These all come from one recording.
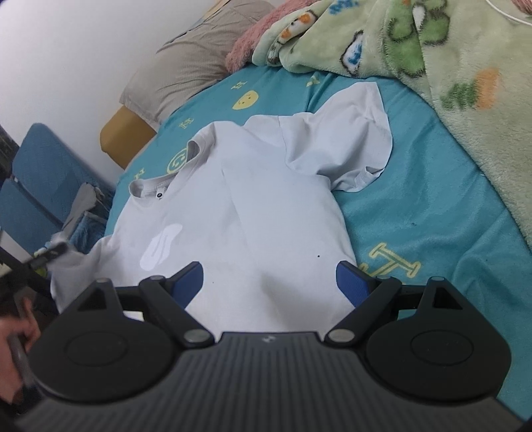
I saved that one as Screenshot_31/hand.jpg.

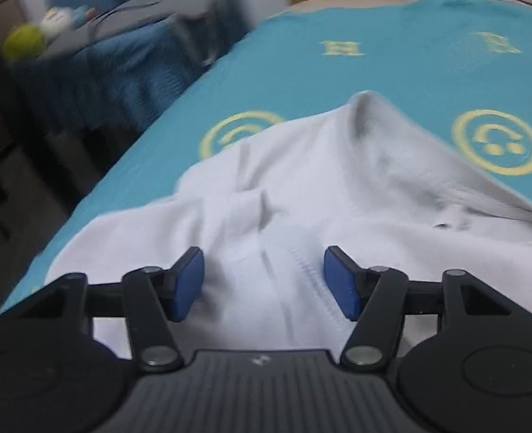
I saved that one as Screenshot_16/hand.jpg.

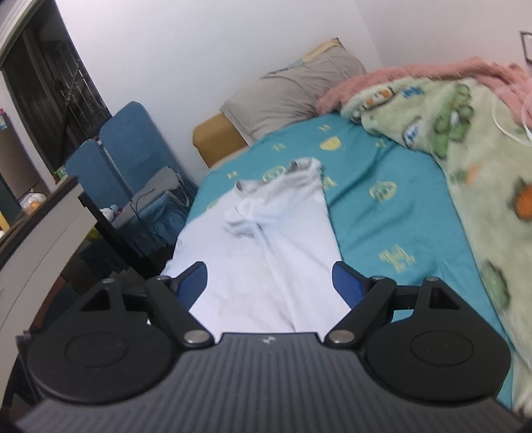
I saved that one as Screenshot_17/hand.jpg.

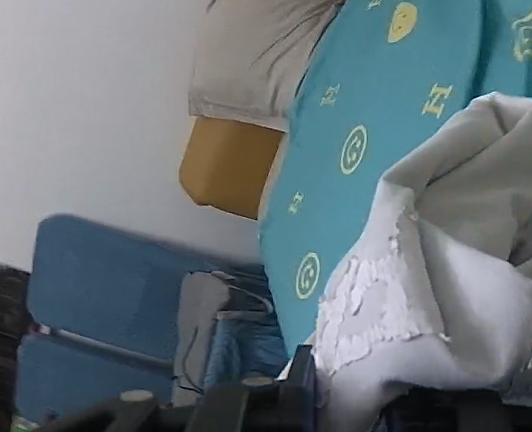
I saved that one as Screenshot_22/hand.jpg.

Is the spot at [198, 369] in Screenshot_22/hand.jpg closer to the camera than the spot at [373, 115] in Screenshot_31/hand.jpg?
nope
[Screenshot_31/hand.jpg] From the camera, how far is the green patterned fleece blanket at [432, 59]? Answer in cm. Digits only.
19.5
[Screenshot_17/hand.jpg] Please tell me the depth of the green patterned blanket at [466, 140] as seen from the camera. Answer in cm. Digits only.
32.8
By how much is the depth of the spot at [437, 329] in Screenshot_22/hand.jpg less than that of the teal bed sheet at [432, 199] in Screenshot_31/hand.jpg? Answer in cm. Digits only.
8.6
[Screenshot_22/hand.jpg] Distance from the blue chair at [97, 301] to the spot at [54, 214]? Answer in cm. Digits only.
28.0
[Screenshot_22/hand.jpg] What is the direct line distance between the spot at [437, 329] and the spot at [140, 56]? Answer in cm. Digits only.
137.9
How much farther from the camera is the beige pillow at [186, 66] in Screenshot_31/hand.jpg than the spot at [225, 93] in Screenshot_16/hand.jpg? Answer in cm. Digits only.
44.6
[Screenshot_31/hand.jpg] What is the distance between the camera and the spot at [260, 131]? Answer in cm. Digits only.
32.9
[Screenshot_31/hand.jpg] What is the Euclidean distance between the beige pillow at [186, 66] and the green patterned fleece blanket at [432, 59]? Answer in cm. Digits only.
81.8
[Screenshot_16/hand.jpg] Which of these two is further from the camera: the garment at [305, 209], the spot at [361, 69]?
spot at [361, 69]
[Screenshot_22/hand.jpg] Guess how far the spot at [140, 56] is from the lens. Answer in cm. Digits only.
135.9
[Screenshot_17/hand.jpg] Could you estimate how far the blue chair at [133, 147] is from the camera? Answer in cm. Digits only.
128.3
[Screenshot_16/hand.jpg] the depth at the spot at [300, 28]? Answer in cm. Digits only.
39.0
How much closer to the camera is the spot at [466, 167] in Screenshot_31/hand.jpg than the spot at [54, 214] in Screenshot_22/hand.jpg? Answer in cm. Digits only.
135.6
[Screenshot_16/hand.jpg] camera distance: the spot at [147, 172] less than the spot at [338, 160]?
nope
